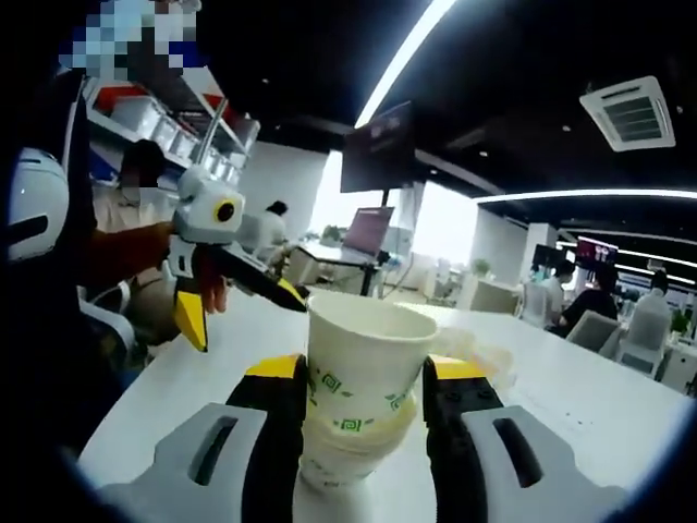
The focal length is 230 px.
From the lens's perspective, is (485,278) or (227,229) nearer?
(227,229)

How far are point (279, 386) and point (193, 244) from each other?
199 mm

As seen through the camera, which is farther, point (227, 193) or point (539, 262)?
point (539, 262)

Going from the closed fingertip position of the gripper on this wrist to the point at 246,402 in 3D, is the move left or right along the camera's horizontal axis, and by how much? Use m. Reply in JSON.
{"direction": "left", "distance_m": 0.051}

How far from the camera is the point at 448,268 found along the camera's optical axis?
13.989 ft

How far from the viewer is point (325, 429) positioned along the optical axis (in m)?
0.10

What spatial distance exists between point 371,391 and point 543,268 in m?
4.57

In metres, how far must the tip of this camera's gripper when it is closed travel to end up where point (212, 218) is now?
0.21

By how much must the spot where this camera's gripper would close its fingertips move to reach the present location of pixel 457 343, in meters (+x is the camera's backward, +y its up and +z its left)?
(-0.199, -0.089, -0.142)

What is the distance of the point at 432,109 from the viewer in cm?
269.8

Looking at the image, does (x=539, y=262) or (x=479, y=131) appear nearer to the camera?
(x=479, y=131)

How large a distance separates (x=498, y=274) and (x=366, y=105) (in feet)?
18.92

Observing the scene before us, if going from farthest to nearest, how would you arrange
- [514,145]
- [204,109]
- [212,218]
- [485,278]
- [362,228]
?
[485,278] → [514,145] → [204,109] → [362,228] → [212,218]

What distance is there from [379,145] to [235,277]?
860mm

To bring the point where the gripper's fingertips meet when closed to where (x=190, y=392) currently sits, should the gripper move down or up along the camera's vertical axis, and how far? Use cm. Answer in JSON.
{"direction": "down", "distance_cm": 9.6}

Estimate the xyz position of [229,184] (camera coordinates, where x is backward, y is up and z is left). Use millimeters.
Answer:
(-2683, 945, 1820)

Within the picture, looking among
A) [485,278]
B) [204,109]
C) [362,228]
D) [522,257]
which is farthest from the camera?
[522,257]

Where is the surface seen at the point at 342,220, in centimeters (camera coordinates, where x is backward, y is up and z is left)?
(-495.6, 71.7, 42.4)

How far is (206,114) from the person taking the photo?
1.55 m

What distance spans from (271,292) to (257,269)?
0.03 meters

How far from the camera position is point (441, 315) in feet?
2.54

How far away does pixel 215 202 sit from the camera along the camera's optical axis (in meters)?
0.20

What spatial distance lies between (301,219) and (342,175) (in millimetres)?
3733

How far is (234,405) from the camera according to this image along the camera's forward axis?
0.06m

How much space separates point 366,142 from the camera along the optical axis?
1.01 m

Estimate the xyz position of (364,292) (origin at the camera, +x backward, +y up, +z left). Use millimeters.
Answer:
(-1075, -182, -10)

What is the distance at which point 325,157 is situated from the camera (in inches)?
186.93
